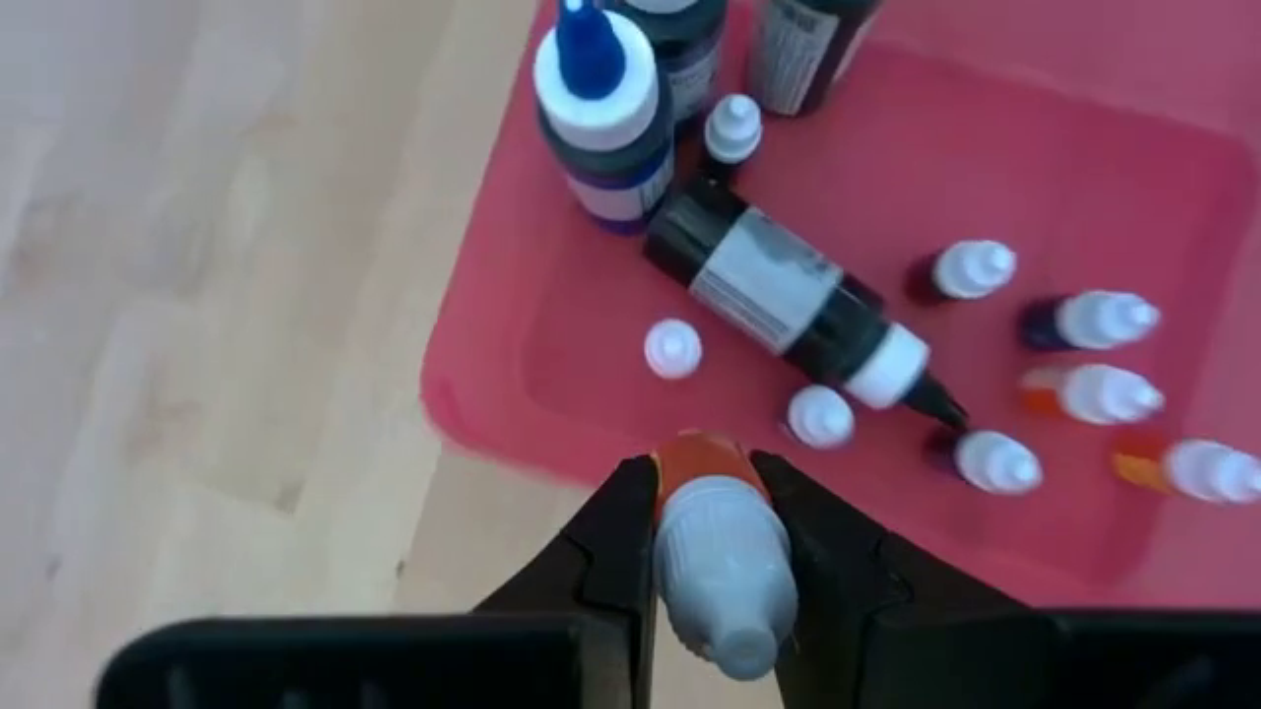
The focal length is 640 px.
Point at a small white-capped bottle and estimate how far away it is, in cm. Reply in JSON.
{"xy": [1100, 394], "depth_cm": 19.1}
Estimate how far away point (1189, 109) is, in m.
0.228
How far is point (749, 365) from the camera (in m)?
0.236
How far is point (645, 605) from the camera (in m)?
0.066
